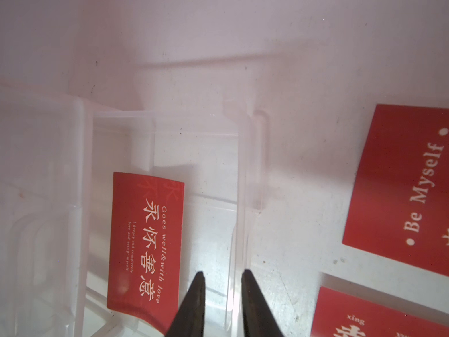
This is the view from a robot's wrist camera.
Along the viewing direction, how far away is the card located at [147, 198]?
From the lens, the card located at [147, 198] is about 7.6 inches away.
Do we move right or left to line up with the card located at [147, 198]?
From the hand's current position, the card located at [147, 198] is to the left.
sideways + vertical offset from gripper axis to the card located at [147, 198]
In the tool frame, pointing the fingers straight at the card located at [147, 198] calls for a shift of 3.1 inches to the left and 0.8 inches down.
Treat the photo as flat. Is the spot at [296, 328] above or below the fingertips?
In the photo, the spot at [296, 328] is below the fingertips.
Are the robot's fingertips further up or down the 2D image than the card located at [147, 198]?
In the 2D image, the robot's fingertips appear further down.
